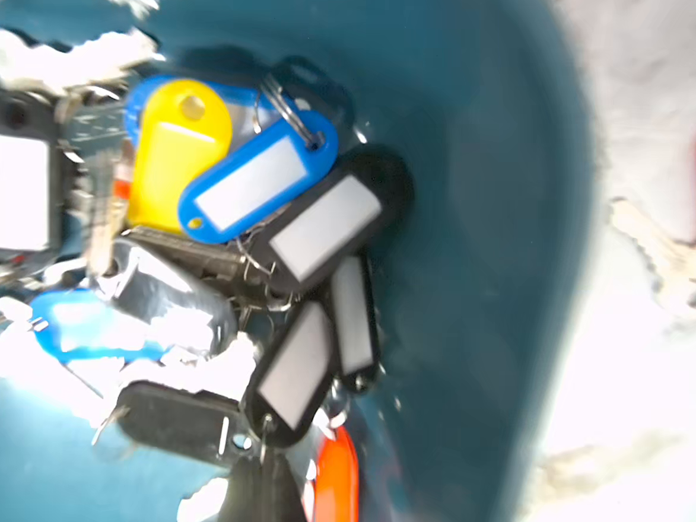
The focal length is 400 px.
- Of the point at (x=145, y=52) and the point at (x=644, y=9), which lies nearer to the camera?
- Of the point at (x=145, y=52) and the point at (x=644, y=9), nearest the camera position is the point at (x=145, y=52).
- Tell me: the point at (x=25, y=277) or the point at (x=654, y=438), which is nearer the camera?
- For the point at (x=25, y=277) versus the point at (x=654, y=438), closer to the camera is the point at (x=25, y=277).
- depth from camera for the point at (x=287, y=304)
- The photo places the point at (x=287, y=304) at a depth of 11.9 centimetres.
